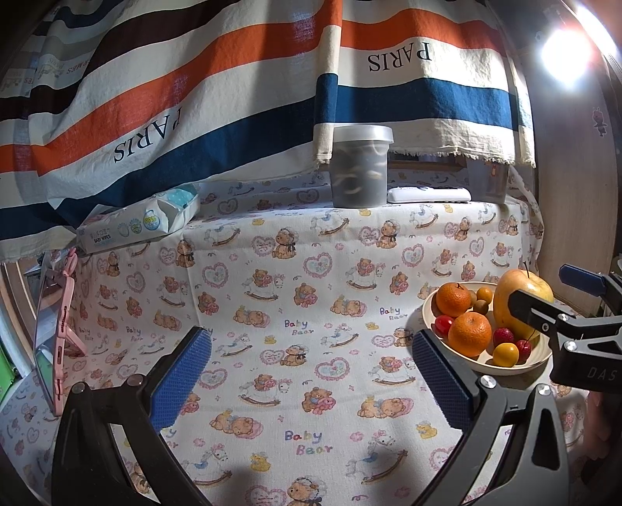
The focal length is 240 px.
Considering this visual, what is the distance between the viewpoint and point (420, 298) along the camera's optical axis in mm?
327

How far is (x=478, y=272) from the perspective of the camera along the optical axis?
32.7 cm

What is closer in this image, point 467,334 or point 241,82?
point 467,334

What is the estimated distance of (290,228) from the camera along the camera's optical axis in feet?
0.93

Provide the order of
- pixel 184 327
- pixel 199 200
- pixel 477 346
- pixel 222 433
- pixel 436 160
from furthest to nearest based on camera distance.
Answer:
pixel 436 160, pixel 199 200, pixel 184 327, pixel 477 346, pixel 222 433

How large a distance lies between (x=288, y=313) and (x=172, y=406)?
0.26 metres

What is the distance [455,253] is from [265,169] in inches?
12.39

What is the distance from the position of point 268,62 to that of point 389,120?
0.21 metres

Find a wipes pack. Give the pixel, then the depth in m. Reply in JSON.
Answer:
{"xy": [136, 226], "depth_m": 0.249}

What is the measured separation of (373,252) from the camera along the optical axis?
303 millimetres

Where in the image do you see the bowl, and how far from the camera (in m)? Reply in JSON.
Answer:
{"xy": [432, 308], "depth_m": 0.290}

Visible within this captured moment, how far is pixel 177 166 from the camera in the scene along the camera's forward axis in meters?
0.27

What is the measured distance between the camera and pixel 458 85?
0.23 m

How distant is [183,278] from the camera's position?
0.945 feet

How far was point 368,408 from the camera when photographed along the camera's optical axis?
0.582ft

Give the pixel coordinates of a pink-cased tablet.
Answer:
(55, 331)

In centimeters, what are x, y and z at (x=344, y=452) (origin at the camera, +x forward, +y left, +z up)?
(13.8, -2.7, -14.7)

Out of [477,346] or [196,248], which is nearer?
[477,346]

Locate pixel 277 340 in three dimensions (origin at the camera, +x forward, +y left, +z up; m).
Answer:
(0.289, 0.041, -0.102)

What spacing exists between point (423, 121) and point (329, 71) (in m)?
0.15
